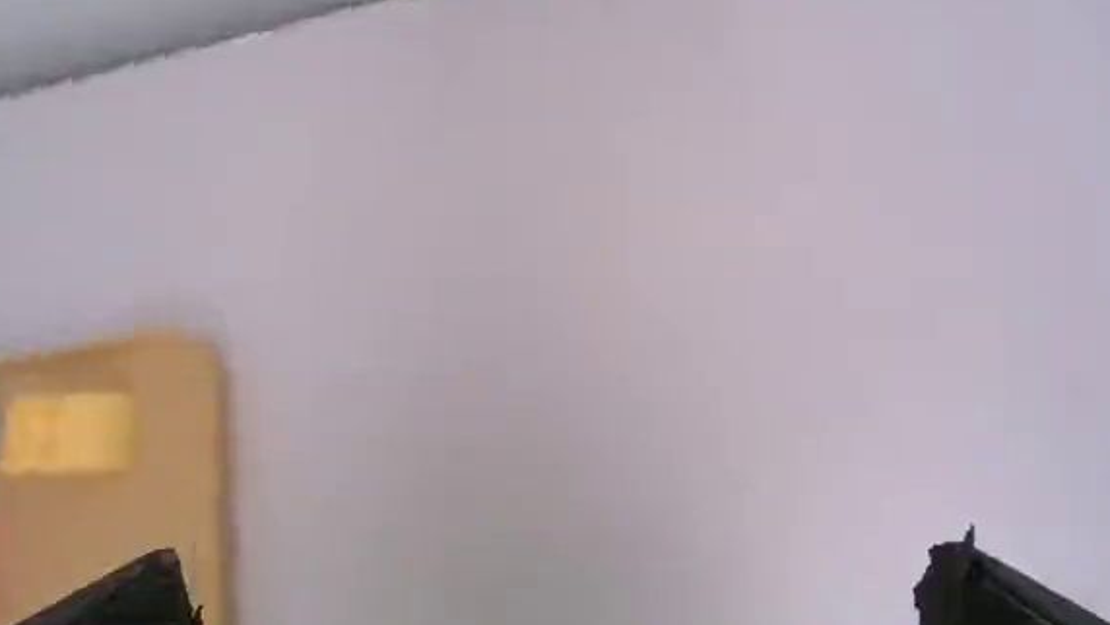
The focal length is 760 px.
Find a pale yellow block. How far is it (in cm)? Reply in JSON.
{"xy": [70, 431], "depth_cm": 31.7}
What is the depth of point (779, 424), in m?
0.289
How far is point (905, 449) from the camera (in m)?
0.280
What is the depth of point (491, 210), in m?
0.335
